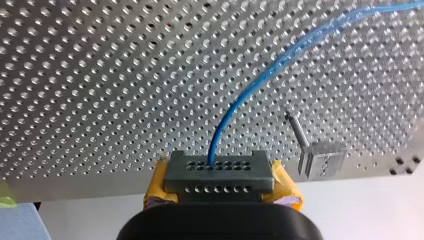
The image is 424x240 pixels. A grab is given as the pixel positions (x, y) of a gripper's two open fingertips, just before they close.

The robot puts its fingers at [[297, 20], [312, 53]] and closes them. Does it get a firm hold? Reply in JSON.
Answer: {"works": true}

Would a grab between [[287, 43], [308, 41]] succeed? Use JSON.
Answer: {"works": false, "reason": "slips"}

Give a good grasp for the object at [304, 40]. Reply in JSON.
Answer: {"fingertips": [[300, 27], [311, 47]]}

